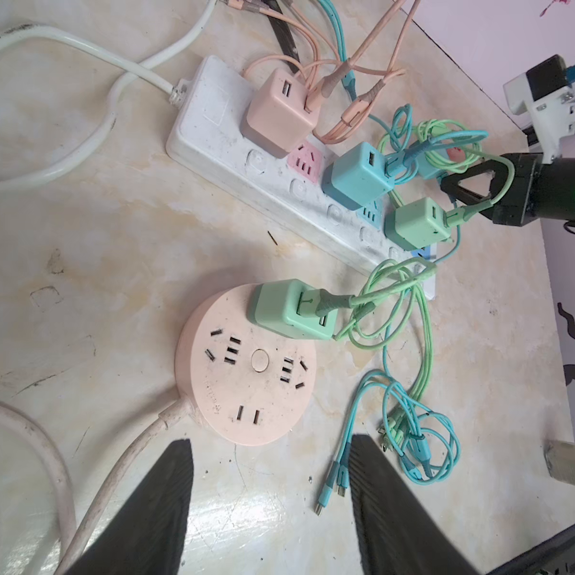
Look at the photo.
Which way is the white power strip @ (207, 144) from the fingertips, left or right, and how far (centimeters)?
4.1 cm left

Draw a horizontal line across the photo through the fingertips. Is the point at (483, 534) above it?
no

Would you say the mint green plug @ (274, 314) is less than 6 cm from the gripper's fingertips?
no

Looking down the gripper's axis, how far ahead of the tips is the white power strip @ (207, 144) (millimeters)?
176 mm

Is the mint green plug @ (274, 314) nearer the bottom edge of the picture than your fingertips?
no

